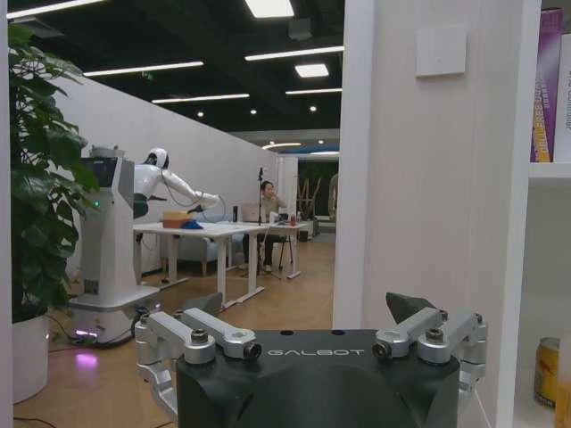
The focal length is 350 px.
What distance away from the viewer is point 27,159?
1.881 m

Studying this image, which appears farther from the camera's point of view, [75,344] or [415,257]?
[75,344]

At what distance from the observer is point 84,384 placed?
1911mm

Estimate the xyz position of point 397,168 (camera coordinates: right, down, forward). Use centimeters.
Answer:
(22.6, -10.0, 71.3)

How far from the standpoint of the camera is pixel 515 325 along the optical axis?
0.427 meters

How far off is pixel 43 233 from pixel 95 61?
267.64 inches

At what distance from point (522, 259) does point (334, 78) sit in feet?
23.723

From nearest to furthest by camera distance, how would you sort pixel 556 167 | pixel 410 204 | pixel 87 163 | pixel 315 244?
pixel 556 167, pixel 410 204, pixel 87 163, pixel 315 244

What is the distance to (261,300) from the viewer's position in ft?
12.033

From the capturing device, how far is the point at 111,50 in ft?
22.034

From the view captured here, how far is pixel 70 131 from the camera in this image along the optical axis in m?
1.783

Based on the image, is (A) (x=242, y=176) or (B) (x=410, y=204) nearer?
(B) (x=410, y=204)

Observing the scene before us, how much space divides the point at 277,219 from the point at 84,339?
9.121 ft

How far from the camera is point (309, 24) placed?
5.429 metres

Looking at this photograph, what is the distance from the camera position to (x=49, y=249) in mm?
1744

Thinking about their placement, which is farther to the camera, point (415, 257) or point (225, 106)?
point (225, 106)

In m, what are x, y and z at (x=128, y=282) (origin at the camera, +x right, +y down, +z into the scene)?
(-1.140, 0.468, 2.525)

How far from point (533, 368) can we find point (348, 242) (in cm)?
40.1

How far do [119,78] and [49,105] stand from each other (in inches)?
257.64

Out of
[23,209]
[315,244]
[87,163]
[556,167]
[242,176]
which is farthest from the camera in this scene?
[315,244]

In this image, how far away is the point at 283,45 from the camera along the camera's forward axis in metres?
6.026

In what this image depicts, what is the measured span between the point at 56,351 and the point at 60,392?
22.46 inches

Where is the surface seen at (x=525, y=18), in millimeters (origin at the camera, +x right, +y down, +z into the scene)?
(282, -234, 411)
